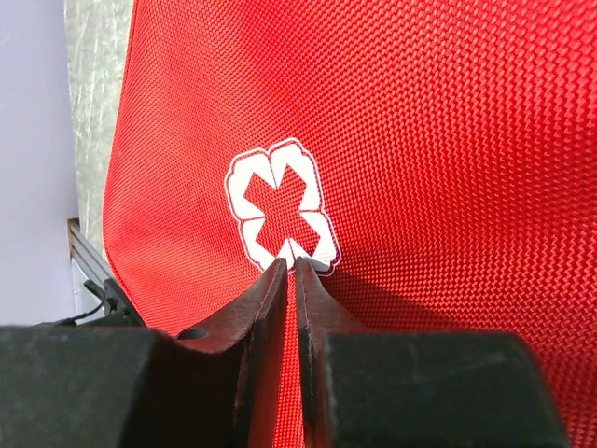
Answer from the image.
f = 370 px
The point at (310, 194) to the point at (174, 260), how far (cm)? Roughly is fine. 13
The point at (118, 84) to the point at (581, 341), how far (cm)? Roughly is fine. 40
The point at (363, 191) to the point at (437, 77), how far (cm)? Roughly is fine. 4
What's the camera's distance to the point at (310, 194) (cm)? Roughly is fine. 15
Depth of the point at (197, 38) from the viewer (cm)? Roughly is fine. 18
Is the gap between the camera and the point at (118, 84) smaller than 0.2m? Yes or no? No.
